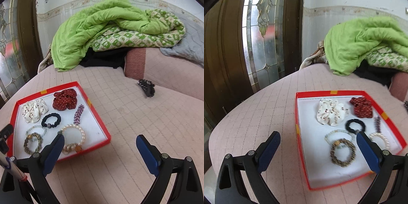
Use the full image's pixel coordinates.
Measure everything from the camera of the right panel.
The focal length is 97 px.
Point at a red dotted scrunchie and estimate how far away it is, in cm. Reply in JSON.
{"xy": [362, 107], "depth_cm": 25.8}
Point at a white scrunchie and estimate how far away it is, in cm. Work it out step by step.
Position in the image: (331, 113)
Opposite edges: (317, 109), (347, 116)
Apparent size = sqrt((347 - 317)^2 + (116 - 109)^2) = 31 px
Physical size: about 7.3 cm
Depth = focal length * physical size / apparent size = 97 * 7.3 / 31 = 22.8 cm
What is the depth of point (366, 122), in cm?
25.1
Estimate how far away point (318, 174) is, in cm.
14.5
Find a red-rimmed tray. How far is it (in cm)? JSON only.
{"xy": [352, 92], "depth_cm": 34.1}
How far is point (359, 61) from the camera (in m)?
0.49
